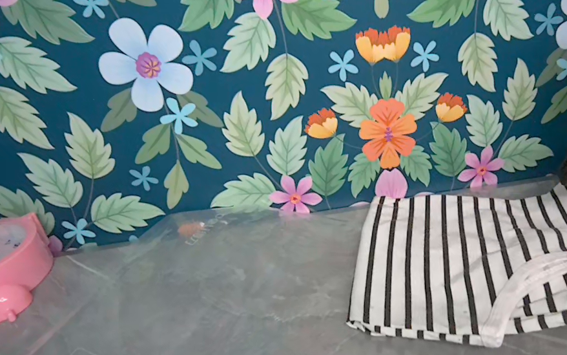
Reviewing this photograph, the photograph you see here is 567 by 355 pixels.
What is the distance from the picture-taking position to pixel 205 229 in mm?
540

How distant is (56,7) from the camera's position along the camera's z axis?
1.525ft

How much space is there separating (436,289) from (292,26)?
28.8cm

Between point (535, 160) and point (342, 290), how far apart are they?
311 millimetres

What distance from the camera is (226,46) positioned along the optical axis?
0.472 metres

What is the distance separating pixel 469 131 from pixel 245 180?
276 millimetres

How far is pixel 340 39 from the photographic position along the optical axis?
0.462 metres

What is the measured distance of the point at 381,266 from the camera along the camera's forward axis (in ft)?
1.382

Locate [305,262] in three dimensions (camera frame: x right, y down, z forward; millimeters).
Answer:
(26, 81, 450)

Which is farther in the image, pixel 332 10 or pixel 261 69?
pixel 261 69

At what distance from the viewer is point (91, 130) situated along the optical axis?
515mm

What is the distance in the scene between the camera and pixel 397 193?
0.532 metres

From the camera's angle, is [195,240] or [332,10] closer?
[332,10]

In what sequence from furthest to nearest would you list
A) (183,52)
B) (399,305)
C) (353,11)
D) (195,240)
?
1. (195,240)
2. (183,52)
3. (353,11)
4. (399,305)

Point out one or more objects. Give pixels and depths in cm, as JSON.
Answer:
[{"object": "vacuum bag", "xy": [191, 299], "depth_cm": 44.1}]

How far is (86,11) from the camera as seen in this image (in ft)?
1.525

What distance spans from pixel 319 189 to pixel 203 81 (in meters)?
0.171

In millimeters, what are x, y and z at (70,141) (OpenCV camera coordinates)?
(-212, -35, 520)
